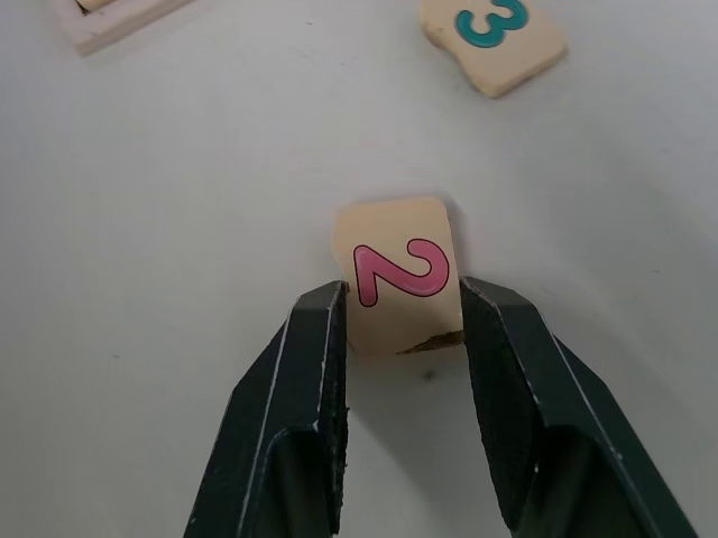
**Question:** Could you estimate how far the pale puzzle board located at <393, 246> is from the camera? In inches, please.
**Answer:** Somewhere near 4.0in.

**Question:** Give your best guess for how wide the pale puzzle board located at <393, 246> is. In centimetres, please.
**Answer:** I'd estimate 2.5cm.

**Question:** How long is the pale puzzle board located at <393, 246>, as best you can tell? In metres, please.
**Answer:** 0.036m end to end.

